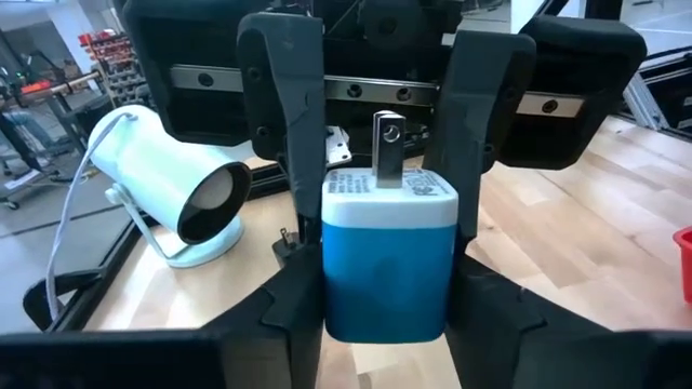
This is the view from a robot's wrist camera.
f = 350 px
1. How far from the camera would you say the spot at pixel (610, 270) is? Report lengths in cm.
29.8 cm
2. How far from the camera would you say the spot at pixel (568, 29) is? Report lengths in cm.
12.9 cm
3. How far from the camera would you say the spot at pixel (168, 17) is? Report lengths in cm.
13.1 cm
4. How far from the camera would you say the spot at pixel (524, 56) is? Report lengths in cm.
11.6 cm
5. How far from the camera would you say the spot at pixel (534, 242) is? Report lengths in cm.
34.5 cm
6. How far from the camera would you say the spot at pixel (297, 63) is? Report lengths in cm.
11.3 cm
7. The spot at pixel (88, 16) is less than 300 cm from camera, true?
no
